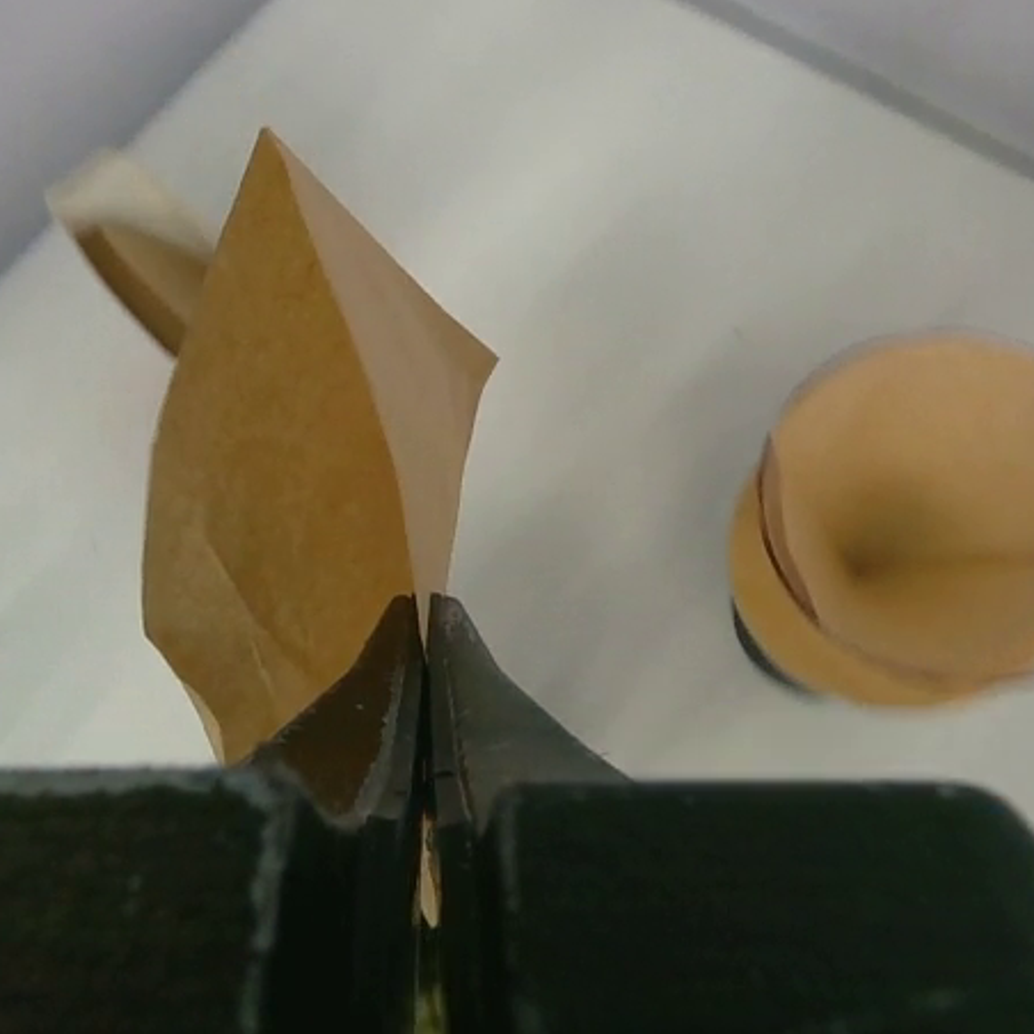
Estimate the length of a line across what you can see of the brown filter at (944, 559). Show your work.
Actual span ≈ 11.4 cm
Edges: (922, 336), (958, 693)
Apparent span = √((958 − 922)² + (693 − 336)²) = 359 px
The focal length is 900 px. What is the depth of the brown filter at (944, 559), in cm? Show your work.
Depth = focal length × actual span ÷ apparent span = 900 × 11.4 ÷ 359 = 28.6 cm
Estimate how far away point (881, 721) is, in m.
0.45
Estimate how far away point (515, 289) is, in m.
0.57
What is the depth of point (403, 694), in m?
0.10
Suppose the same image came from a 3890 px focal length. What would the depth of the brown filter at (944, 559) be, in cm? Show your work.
Depth = focal length × actual span ÷ apparent span = 3890 × 11.4 ÷ 359 = 123.5 cm
